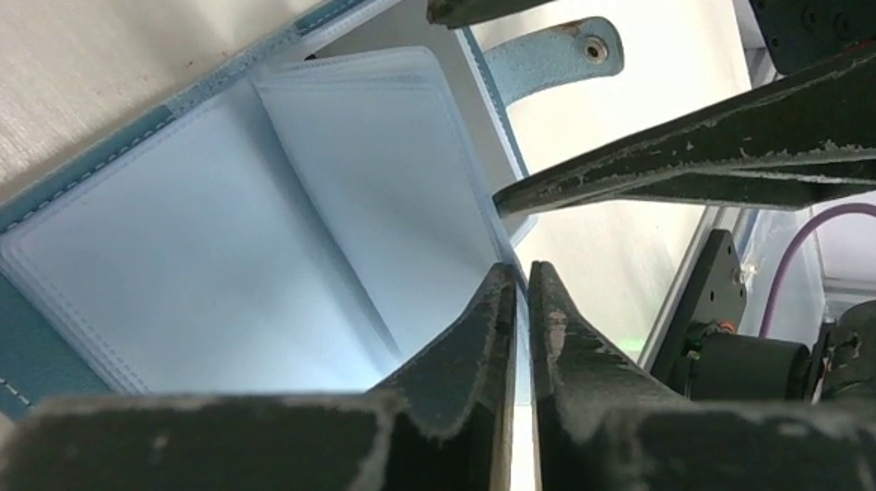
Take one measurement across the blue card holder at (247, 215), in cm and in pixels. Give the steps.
Physical size ~ 15.4 cm
Opposite edges: (3, 410), (498, 96)
Size in pixels = sqrt((498 - 3)**2 + (410 - 96)**2) = 586 px
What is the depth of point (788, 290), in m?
0.540
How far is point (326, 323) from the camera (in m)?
0.166
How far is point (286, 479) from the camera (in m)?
0.031
